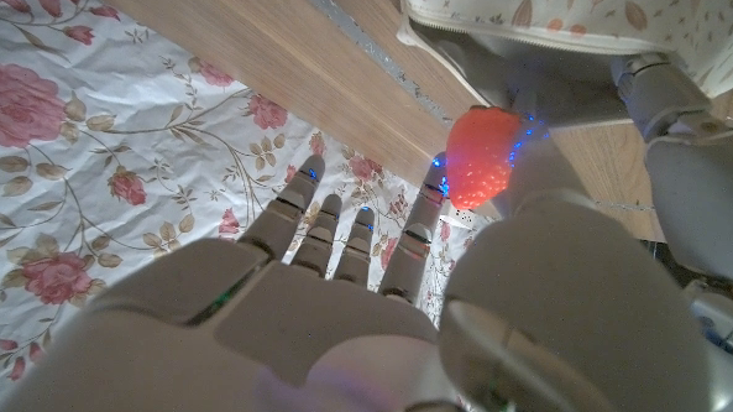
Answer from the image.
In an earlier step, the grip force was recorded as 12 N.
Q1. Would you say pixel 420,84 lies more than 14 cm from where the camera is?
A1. Yes.

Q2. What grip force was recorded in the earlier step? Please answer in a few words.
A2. 12 N

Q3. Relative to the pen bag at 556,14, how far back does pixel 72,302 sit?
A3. Around 20.2 cm deeper.

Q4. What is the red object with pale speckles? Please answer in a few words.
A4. A strawberry, possibly artificial

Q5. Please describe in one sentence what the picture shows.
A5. A grey robotic hand has a red strawberry between its thumb and index finger, beside a zippered patterned bag and above a wooden surface and a white cloth printed with pink roses.

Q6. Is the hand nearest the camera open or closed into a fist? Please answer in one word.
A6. Open

